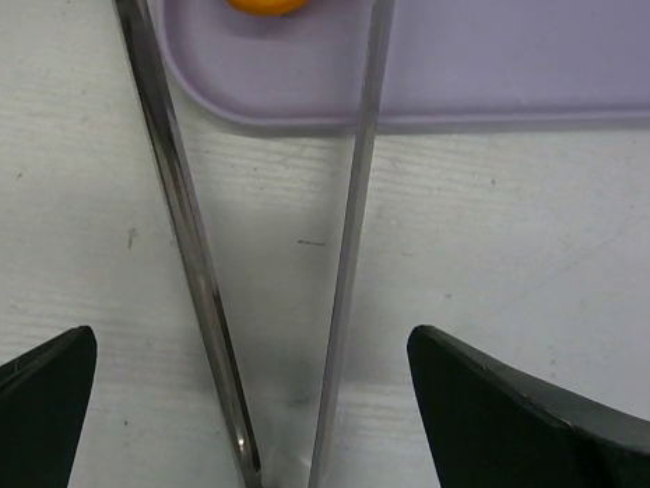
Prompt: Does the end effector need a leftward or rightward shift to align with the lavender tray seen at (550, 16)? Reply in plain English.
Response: To center on the lavender tray, the arm must translate right.

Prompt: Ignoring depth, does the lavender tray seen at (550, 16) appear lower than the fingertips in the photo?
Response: No.

